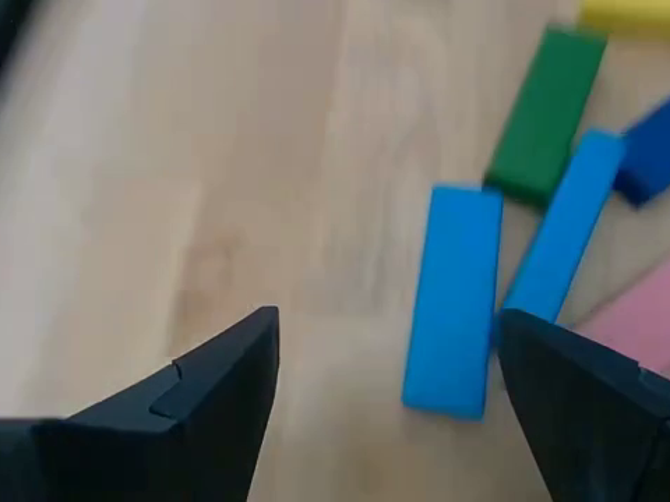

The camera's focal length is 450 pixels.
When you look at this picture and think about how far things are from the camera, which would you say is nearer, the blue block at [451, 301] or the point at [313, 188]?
The blue block at [451, 301]
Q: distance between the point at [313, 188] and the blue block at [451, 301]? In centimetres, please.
7.2 cm
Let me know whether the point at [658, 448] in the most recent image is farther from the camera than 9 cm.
No
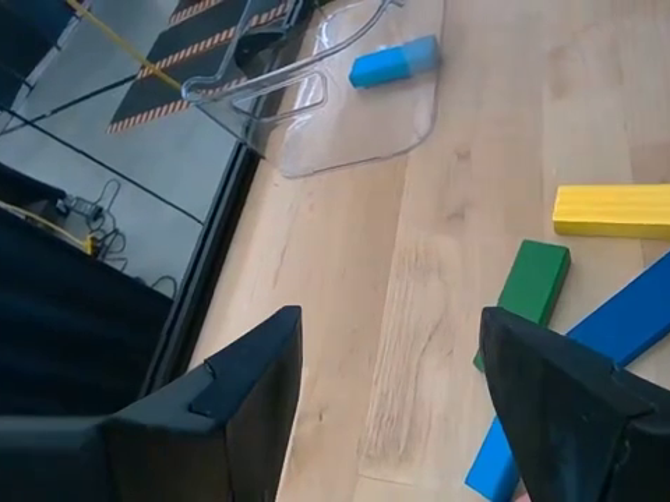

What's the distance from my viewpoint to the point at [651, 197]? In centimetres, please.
21.7 cm
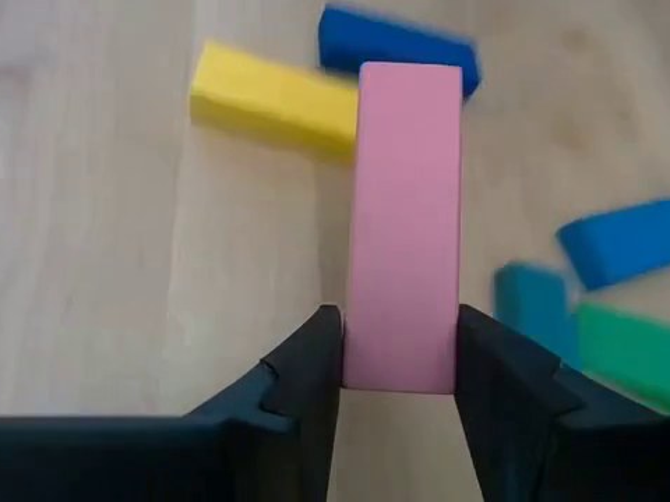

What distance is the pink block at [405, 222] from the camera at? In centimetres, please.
9.9 cm
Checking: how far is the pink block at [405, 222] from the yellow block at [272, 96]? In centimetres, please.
8.4 cm
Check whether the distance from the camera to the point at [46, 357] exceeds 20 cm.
No
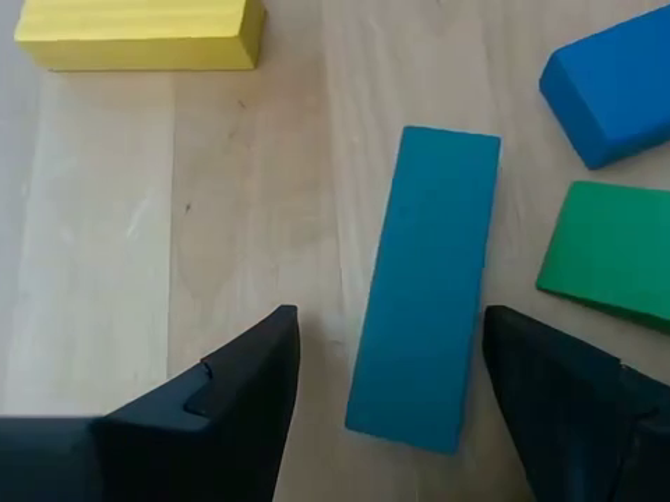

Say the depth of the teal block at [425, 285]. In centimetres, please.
9.6 cm
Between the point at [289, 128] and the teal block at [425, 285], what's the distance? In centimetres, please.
6.0 cm
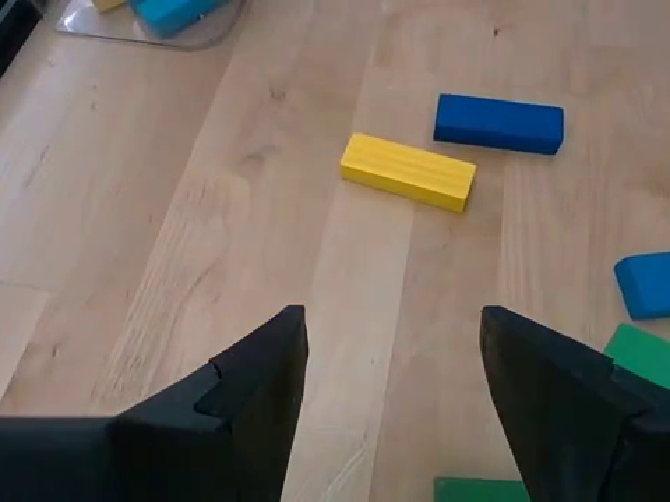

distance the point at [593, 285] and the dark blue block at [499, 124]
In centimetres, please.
10.1 cm
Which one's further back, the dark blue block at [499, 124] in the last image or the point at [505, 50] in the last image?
The point at [505, 50] in the last image
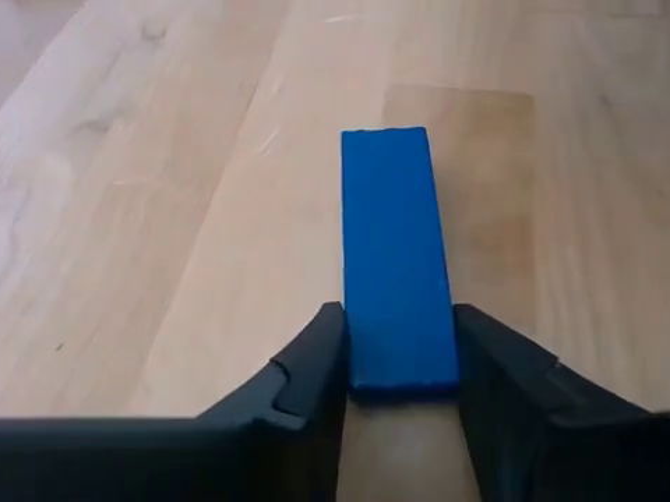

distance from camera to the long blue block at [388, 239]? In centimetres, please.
10.8 cm
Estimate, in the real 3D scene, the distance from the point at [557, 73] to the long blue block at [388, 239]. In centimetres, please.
9.4 cm
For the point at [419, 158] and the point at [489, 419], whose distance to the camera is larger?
The point at [419, 158]
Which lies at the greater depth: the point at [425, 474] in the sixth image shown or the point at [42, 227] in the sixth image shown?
The point at [42, 227] in the sixth image shown
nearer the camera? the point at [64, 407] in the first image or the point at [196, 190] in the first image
The point at [64, 407] in the first image
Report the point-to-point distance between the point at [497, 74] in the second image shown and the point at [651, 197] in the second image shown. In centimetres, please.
15.8 cm
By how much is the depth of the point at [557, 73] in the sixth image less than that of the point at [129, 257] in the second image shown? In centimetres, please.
197.0 cm
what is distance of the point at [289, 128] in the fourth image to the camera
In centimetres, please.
12.6 cm
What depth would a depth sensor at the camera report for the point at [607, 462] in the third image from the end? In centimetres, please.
6.2 cm
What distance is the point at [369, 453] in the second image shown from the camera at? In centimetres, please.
24.3 cm
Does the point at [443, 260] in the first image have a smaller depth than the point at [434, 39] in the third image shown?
Yes
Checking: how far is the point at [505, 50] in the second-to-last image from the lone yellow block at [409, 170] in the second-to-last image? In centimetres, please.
12.3 cm
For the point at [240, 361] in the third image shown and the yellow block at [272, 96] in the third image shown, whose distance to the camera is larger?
The yellow block at [272, 96] in the third image shown
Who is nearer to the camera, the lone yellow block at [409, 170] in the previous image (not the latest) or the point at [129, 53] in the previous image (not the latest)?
The lone yellow block at [409, 170] in the previous image (not the latest)
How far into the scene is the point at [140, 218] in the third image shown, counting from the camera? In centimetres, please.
14.0 cm
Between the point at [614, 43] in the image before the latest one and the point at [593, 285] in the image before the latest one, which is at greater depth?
The point at [614, 43] in the image before the latest one
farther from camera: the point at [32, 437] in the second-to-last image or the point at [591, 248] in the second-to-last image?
The point at [591, 248] in the second-to-last image
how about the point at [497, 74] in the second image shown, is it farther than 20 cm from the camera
Yes
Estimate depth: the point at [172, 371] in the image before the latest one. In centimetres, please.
22.6 cm
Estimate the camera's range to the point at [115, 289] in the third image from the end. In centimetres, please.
12.3 cm
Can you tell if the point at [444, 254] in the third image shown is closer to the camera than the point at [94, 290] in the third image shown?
Yes
